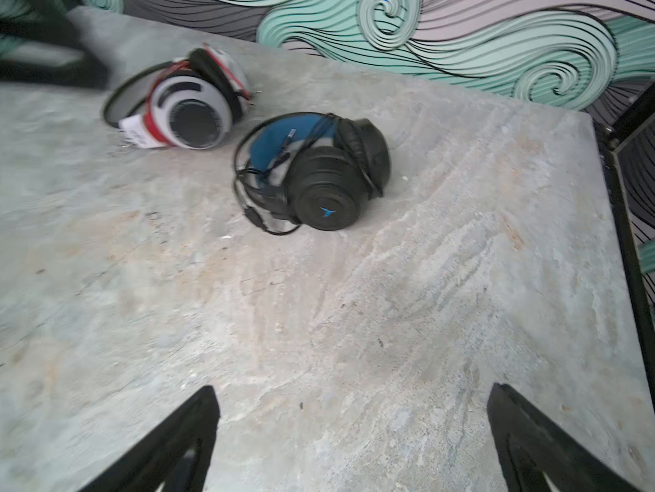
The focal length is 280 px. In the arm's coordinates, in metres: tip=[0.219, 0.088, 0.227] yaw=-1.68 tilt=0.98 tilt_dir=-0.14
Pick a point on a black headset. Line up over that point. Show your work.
Black headset: pixel (338, 175)
Going straight down, the gripper lands at: (341, 405)
Gap right in the picture ≈ -0.006 m
Gap up in the picture ≈ 0.213 m
Picture right, in the arm's axes = (cos(yaw), sin(yaw)) = (cos(-1.68), sin(-1.68)) = (-0.109, -0.994)
Picture up, in the arm's axes = (-sin(yaw), cos(yaw)) = (0.994, -0.109)
Move = gap right * picture right + gap up * picture up = -0.006 * (-0.109, -0.994) + 0.213 * (0.994, -0.109) = (0.212, -0.017) m
Goal = tip + move = (0.219, 0.088) + (0.212, -0.017) = (0.431, 0.071) m
Length of the move = sqrt(0.212^2 + (-0.017)^2) = 0.213 m
Lined up to begin with (within 0.02 m)? 0.213 >= 0.02, so no
